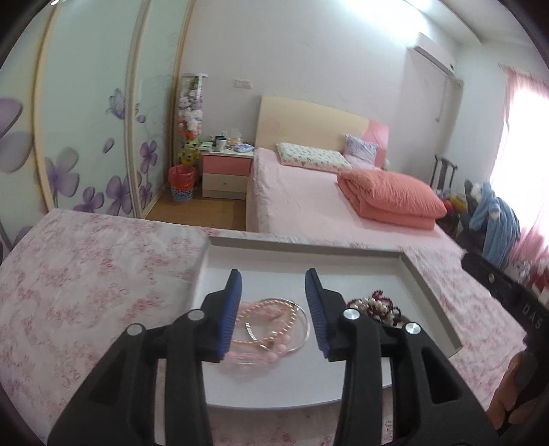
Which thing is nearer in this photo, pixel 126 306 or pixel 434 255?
pixel 126 306

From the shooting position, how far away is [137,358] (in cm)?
4.8

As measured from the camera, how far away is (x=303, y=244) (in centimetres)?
29.2

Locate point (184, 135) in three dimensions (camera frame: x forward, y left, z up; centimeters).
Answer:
(178.0, 86.5, 85.5)

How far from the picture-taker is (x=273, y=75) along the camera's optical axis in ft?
5.547

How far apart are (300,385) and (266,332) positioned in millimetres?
67

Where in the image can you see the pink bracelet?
(271, 326)

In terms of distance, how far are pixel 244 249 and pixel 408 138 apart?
109.93 inches

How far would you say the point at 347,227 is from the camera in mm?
1055

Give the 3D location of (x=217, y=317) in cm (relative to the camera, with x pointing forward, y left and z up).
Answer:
(7.6, 2.2, -3.7)

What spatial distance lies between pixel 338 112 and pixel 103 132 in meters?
2.053

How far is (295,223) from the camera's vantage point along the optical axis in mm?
1001

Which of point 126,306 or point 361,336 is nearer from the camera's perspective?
point 361,336

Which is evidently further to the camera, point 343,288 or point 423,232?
point 423,232

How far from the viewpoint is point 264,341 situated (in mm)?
180

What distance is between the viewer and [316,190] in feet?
4.484

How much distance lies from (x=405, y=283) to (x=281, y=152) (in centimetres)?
165.8

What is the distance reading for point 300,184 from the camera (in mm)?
1407
